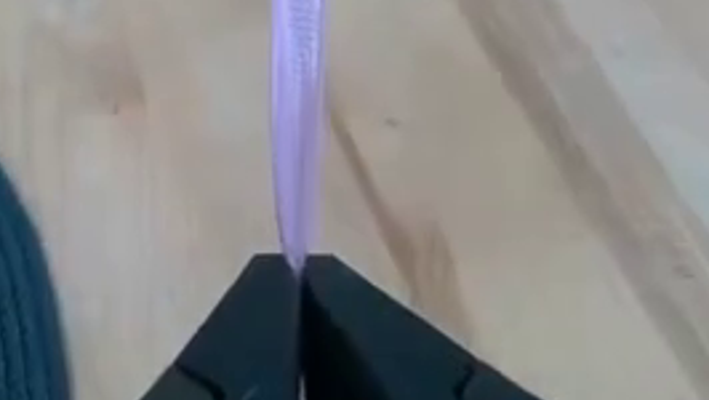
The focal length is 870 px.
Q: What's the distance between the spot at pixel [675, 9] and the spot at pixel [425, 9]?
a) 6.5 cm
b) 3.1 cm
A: a)
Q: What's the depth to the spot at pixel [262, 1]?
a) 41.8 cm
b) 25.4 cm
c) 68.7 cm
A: b)
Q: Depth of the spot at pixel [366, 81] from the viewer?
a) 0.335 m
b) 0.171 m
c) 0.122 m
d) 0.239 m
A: d)
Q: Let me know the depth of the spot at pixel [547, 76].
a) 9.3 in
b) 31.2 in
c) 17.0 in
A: a)
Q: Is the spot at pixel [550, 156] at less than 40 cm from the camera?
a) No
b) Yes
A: b)
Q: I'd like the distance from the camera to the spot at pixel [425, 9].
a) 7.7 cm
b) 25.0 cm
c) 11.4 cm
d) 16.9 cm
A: b)
